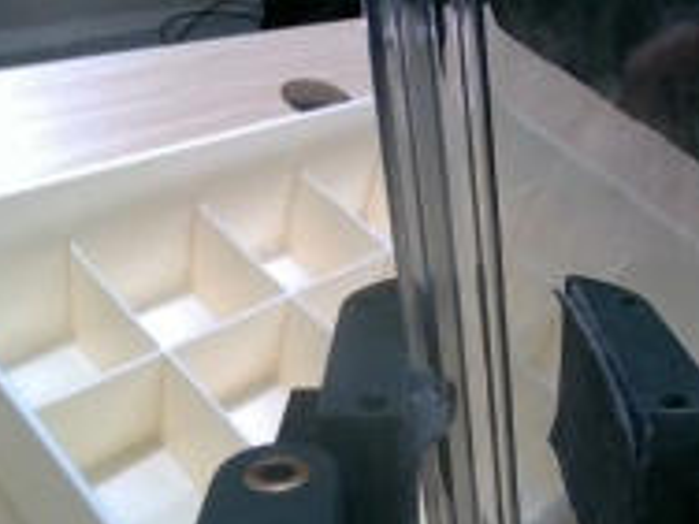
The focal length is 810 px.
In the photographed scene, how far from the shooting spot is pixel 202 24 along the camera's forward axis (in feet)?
6.345

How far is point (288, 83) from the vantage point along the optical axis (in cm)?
54.3

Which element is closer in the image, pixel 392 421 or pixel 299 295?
pixel 392 421

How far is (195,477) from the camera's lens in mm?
296

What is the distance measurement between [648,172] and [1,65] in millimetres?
1676

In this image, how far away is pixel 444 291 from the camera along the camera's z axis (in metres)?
0.082

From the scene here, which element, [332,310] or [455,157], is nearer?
[455,157]

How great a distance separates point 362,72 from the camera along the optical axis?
1.915 feet

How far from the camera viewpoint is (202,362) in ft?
0.984

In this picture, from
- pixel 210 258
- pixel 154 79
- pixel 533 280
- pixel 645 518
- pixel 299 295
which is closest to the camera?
pixel 645 518

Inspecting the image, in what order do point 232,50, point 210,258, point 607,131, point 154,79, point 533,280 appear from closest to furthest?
point 533,280, point 607,131, point 210,258, point 154,79, point 232,50

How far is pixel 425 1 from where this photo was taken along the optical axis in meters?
0.076

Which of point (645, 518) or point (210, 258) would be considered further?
point (210, 258)

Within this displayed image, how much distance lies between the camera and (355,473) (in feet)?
0.249

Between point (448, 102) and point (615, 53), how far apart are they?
0.099m

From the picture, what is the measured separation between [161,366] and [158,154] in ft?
0.275

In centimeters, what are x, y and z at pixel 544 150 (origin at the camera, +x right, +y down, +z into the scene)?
(3.3, -1.9, 13.4)

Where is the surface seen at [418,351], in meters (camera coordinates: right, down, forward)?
(0.007, 0.009, 0.085)

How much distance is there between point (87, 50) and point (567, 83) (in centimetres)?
176.2

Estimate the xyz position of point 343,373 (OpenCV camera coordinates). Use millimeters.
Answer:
(0, 12, 83)

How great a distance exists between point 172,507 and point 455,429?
229mm

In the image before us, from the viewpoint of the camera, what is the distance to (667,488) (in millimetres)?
71

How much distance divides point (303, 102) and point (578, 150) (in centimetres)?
40.4
